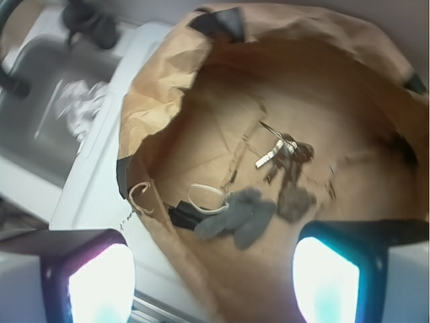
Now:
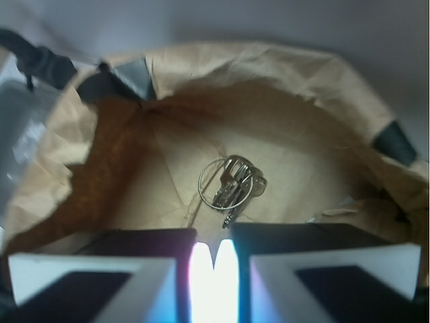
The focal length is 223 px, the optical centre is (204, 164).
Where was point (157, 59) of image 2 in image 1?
[248, 9]
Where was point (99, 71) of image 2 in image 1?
[204, 12]
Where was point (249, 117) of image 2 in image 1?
[287, 77]
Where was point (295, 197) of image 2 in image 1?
[322, 145]
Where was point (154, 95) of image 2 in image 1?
[243, 39]
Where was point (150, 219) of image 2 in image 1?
[200, 163]
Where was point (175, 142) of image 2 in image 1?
[221, 97]
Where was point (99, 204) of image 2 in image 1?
[152, 150]
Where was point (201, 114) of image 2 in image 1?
[244, 74]
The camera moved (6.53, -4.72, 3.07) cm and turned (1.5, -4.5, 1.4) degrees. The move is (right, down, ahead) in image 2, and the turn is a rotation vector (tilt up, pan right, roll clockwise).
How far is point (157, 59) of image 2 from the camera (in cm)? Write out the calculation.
Match in image 1: (248, 9)
Lens distortion: too large to triangulate
Depth by eye ≈ 11.9 cm
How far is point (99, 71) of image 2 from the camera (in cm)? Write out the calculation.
Match in image 1: (204, 12)
Lens distortion: too large to triangulate
Depth by eye ≈ 11.5 cm
